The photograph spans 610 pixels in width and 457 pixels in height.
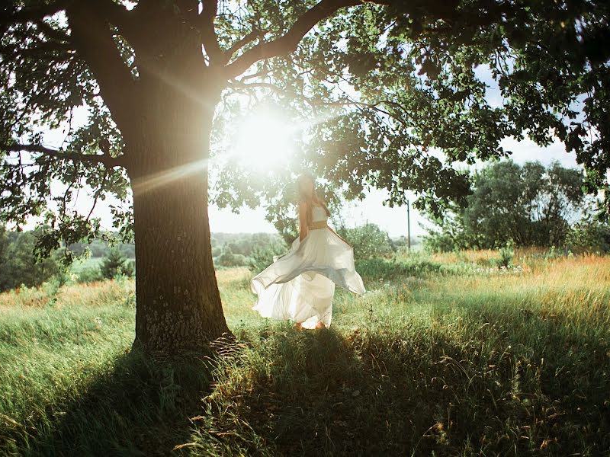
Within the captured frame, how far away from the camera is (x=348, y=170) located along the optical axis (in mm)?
7078

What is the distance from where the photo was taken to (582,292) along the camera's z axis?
691 cm

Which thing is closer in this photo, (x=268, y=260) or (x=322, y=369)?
(x=322, y=369)

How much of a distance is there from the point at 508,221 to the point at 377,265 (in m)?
19.0

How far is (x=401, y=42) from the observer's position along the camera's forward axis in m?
6.23

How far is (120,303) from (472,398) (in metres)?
10.3

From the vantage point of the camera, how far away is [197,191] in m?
5.30

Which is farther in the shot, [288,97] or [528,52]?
[288,97]

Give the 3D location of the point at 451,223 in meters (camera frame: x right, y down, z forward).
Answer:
(12.25, -0.41, 33.30)

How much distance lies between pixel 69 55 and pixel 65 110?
1.07 m

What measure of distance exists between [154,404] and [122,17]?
467 centimetres

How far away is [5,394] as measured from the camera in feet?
14.4

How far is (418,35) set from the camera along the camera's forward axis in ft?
11.9

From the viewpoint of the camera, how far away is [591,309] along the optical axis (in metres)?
6.05

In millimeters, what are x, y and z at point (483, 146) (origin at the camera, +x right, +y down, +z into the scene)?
(2967, -1359, 6585)

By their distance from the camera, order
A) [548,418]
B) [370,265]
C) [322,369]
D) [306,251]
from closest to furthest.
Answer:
[548,418] < [322,369] < [306,251] < [370,265]

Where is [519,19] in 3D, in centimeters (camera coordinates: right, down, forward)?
(177, -172, 327)

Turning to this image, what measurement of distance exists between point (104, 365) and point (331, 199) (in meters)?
4.76

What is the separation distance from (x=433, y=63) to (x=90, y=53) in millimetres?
4302

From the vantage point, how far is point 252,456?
3.30 meters

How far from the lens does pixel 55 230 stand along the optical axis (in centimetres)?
728

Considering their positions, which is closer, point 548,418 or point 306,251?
point 548,418

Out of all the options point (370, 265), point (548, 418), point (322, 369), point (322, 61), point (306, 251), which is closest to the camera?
point (548, 418)
